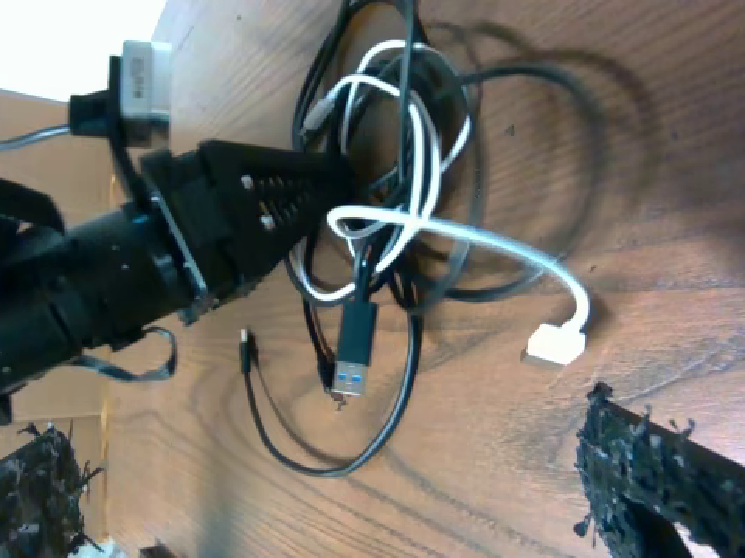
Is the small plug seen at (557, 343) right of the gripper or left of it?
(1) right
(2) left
(1)
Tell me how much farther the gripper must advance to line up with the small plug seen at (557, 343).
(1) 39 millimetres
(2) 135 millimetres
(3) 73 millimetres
(3)
